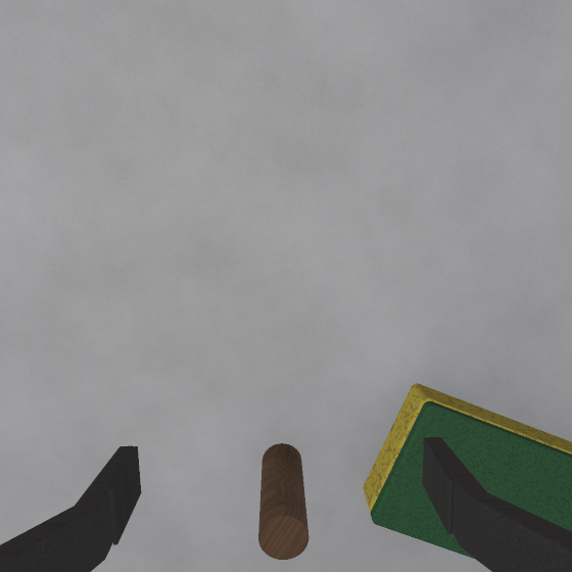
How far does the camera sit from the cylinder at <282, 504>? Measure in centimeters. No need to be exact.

19 centimeters

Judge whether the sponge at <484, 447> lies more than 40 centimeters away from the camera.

no

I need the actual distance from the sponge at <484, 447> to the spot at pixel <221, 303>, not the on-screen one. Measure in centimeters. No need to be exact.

13 centimeters

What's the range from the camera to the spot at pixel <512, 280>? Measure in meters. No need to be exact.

0.22 meters

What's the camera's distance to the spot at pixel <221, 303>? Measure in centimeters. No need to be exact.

22 centimeters

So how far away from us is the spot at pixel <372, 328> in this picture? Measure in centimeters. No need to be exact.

22 centimeters

